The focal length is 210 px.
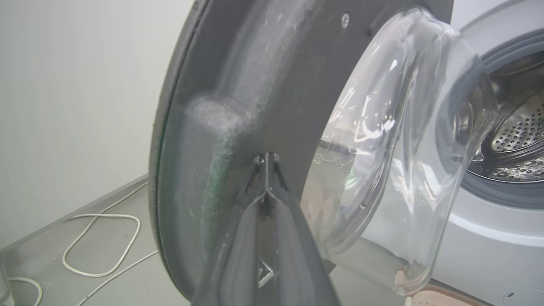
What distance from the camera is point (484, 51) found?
0.35 meters

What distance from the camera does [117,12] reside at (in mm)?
653

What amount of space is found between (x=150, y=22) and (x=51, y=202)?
0.75 metres

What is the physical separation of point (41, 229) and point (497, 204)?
1.38m

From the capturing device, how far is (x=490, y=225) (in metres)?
0.44

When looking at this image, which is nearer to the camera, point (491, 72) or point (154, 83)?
point (491, 72)

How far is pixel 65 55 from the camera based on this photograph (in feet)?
2.01

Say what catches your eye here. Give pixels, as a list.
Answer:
- white cable (102, 242)

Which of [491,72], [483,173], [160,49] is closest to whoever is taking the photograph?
[491,72]

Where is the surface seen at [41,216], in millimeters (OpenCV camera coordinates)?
(-832, 252, 714)

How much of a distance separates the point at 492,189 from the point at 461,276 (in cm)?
25.9

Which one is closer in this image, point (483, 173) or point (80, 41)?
point (483, 173)

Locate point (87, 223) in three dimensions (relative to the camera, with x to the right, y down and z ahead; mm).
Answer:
(-739, 308, 817)

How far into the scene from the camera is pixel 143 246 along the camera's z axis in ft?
2.29

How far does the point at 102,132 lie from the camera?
2.488 ft

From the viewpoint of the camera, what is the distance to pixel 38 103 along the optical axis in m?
0.61

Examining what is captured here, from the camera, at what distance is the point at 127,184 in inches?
35.06

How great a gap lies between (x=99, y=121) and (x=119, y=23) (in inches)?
13.64
